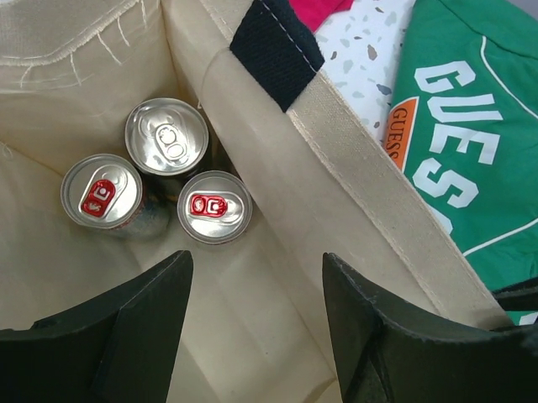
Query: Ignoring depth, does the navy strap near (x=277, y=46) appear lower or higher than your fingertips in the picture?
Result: higher
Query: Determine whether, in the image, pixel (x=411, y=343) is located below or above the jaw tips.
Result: below
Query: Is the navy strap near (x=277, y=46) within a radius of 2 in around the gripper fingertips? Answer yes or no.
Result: no
